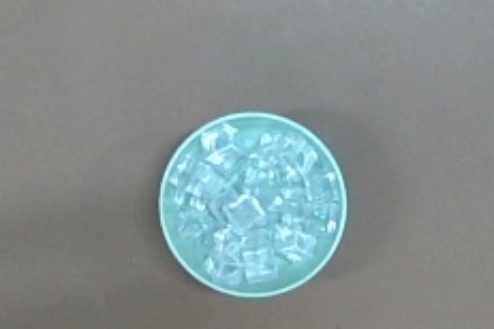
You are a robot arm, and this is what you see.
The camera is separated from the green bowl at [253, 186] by 61.0 centimetres.
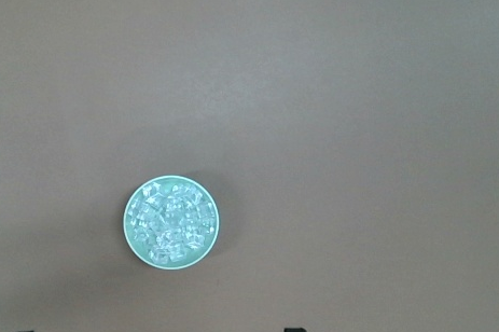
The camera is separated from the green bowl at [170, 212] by 60.4 centimetres.
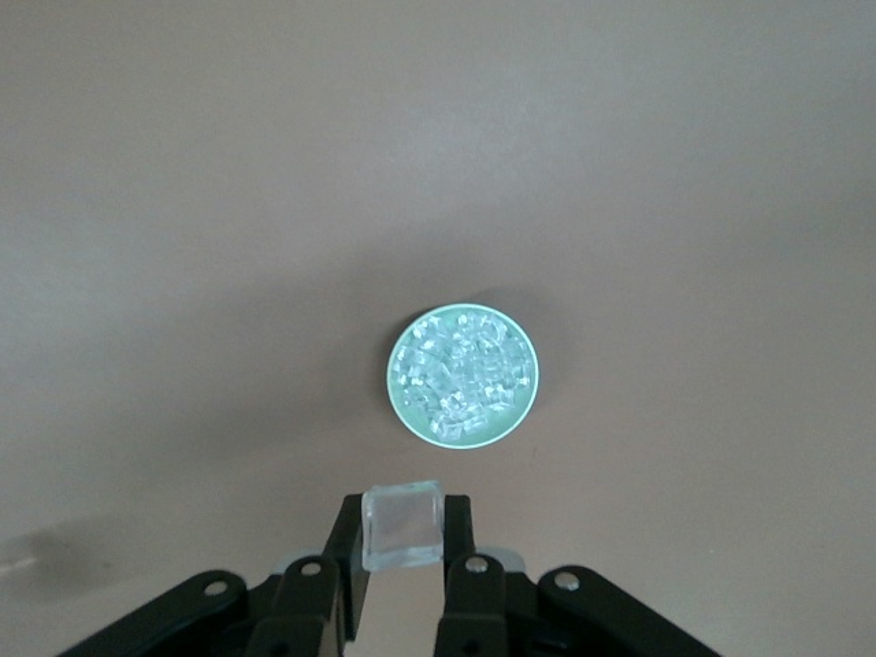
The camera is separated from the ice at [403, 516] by 14.7 centimetres.
